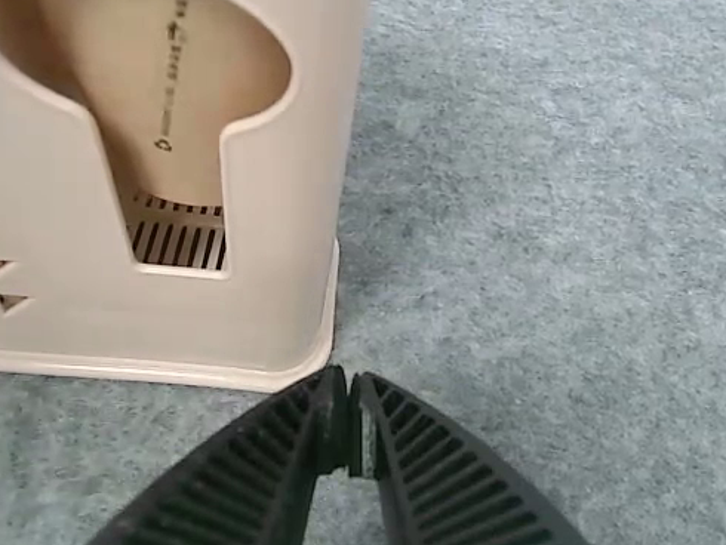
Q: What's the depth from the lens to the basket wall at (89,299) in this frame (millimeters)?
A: 155 mm
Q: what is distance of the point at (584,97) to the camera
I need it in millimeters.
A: 262 mm
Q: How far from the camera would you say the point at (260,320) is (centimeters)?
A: 16.1 cm
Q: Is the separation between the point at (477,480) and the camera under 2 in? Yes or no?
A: No
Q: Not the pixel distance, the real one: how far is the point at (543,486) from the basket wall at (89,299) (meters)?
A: 0.123 m
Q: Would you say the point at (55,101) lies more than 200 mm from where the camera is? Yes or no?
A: No
